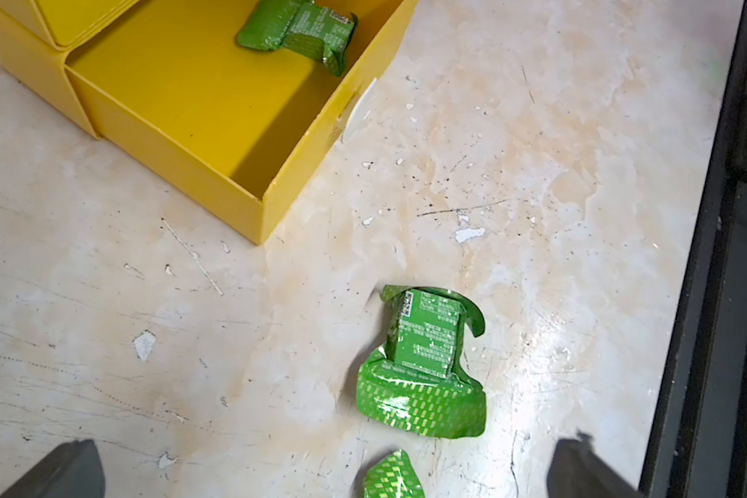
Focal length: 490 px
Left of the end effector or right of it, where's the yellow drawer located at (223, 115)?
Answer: left
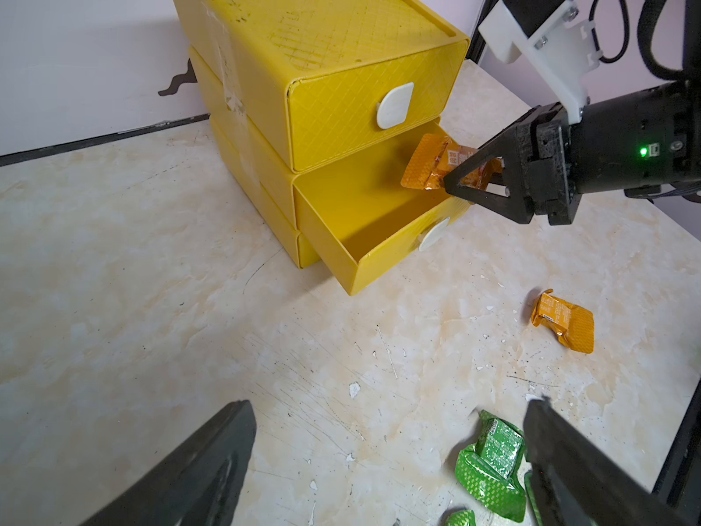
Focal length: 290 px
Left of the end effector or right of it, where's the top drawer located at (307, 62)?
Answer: left
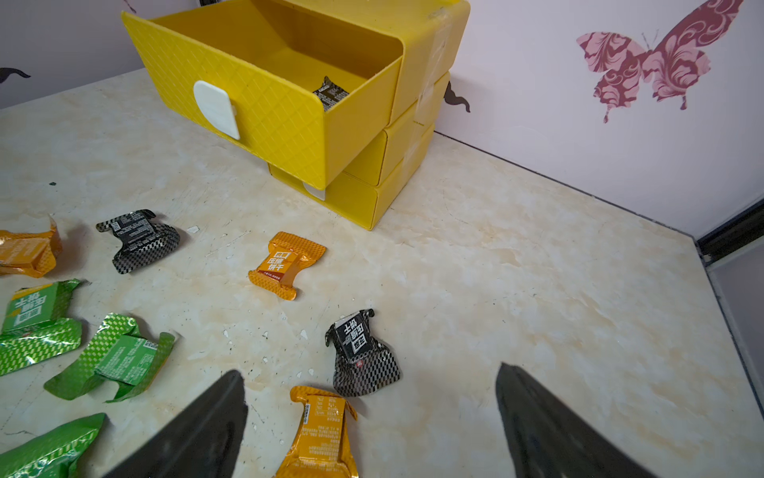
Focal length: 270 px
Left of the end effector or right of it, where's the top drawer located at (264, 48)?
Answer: left
